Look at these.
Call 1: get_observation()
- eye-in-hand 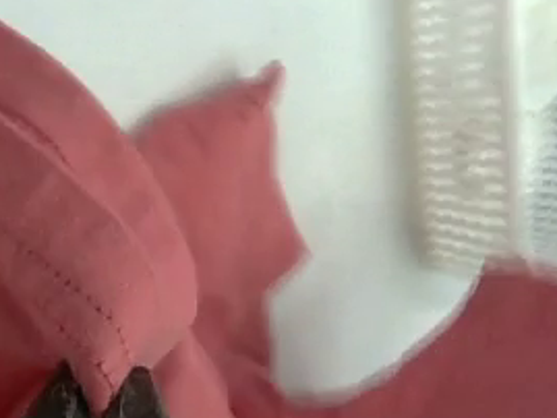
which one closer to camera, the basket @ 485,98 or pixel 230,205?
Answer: pixel 230,205
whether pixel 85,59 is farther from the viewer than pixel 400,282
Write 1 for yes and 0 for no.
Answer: 0
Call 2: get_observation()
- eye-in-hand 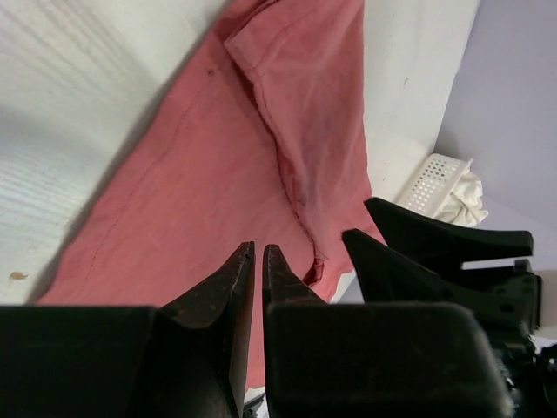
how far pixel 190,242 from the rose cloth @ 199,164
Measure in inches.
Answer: 2.4
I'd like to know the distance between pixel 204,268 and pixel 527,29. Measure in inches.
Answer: 22.7
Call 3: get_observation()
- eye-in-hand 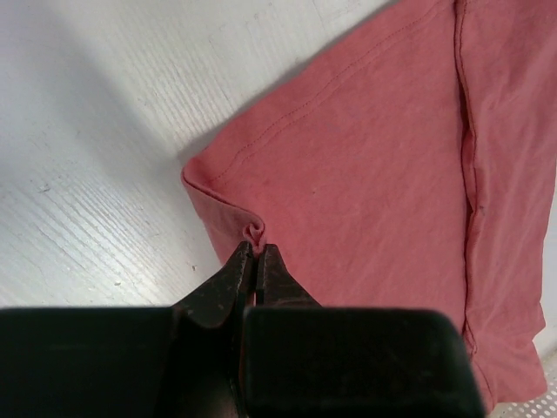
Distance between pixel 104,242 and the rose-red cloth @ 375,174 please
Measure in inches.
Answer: 6.8
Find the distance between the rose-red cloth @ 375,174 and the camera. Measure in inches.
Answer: 9.3
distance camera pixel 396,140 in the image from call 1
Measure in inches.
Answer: 24.9
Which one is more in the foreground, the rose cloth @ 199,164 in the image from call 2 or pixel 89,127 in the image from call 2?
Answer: pixel 89,127 in the image from call 2
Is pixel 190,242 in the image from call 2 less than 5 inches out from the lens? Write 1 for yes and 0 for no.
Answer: 0
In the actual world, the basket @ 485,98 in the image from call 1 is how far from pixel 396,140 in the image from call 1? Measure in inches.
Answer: 3.2
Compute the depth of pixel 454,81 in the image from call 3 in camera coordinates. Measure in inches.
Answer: 9.1
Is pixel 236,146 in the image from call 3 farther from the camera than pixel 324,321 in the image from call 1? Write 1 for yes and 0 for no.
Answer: 0
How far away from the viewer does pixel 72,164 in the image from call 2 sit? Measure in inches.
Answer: 5.5
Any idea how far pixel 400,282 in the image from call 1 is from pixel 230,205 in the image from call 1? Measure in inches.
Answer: 9.6
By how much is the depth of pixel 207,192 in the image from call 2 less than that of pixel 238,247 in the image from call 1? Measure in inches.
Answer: 9.5
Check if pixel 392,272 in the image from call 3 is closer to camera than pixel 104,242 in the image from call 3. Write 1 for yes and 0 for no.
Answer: 0
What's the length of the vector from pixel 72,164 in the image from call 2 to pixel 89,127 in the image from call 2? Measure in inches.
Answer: 0.7
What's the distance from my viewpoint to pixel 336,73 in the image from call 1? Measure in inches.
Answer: 22.1
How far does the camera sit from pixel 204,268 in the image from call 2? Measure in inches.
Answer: 10.4
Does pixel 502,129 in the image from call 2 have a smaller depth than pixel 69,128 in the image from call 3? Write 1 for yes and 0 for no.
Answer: 0
